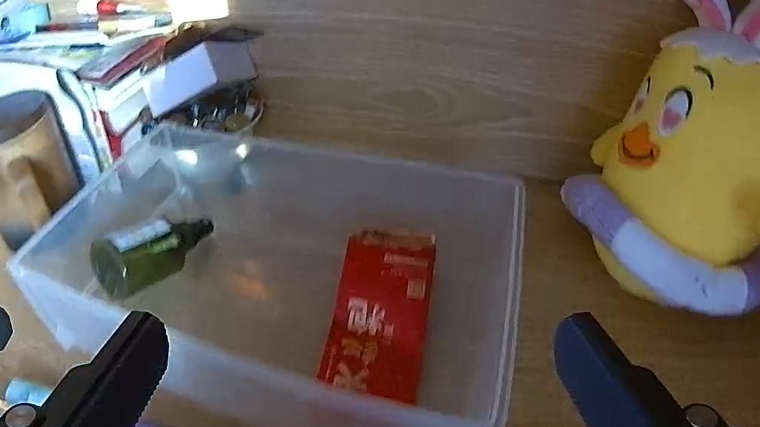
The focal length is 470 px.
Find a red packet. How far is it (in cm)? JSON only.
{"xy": [376, 332], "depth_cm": 25.2}
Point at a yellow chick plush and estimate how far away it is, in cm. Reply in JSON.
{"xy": [690, 213], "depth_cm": 20.3}
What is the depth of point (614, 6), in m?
0.289
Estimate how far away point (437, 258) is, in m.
0.306
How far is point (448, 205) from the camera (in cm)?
28.3
